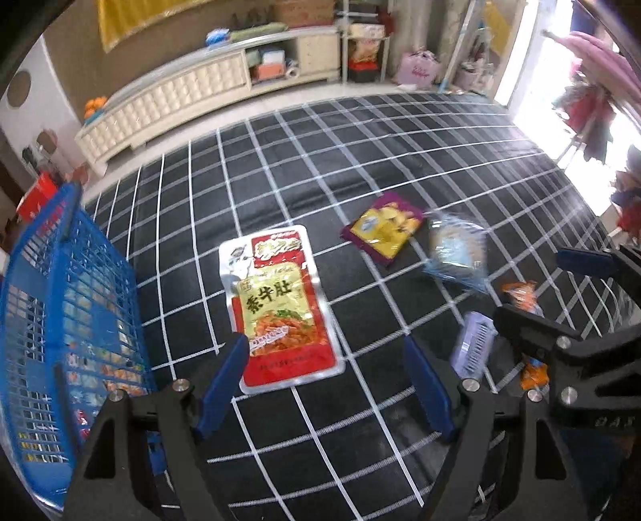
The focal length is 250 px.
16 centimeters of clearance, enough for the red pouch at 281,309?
Yes.
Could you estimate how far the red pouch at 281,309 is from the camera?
It's roughly 19.4 centimeters from the lens.
